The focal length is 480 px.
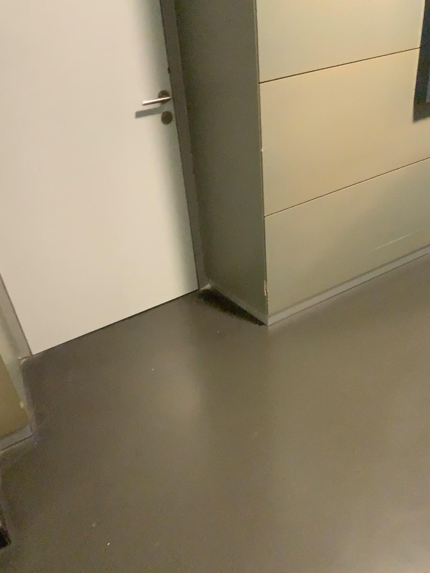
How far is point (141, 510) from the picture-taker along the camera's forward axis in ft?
5.03

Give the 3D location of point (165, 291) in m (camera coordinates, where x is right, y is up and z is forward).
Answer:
(-0.25, -0.06, 2.48)

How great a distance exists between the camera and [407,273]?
2.51 meters

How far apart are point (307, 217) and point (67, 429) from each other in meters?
1.31

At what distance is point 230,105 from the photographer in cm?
180

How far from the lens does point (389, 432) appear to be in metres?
1.70

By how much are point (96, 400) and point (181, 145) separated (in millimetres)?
1176

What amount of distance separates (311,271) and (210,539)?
4.13ft

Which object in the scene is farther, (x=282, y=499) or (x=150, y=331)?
(x=150, y=331)

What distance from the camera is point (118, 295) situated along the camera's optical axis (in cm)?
235

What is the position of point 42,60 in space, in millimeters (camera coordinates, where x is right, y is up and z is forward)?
(-621, 797, 1734)

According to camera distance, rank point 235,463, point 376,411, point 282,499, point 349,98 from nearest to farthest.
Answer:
point 282,499 < point 235,463 < point 376,411 < point 349,98

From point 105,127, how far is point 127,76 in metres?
0.22

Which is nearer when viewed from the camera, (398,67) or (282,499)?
(282,499)

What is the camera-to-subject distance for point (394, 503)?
1476 millimetres

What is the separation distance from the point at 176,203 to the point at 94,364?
0.85m

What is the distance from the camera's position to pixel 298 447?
1683 millimetres

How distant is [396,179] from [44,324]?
1786 millimetres

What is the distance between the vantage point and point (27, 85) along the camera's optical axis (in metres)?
1.74

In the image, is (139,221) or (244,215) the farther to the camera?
(139,221)

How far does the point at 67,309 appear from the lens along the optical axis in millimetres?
2234

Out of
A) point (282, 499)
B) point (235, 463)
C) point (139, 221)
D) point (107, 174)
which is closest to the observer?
point (282, 499)

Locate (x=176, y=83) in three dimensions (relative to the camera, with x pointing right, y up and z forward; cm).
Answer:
(-16, 84, 203)
